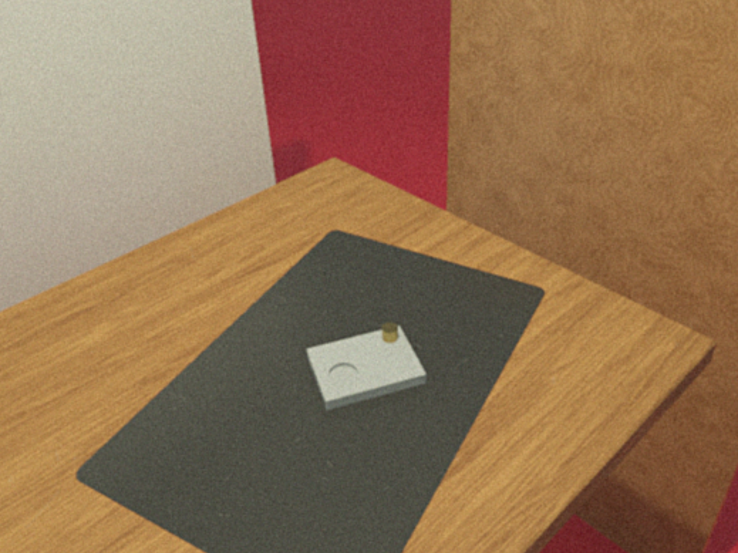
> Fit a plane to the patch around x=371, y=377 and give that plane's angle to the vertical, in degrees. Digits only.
90
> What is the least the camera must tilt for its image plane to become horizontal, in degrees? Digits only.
53
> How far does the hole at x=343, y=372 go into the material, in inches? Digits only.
0.2
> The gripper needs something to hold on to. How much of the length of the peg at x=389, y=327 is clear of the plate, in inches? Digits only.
0.5
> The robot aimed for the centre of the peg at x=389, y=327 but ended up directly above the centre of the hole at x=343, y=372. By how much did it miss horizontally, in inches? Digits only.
2.4
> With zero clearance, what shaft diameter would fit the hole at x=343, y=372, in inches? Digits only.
1.0
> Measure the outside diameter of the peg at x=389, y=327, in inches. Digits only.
0.6
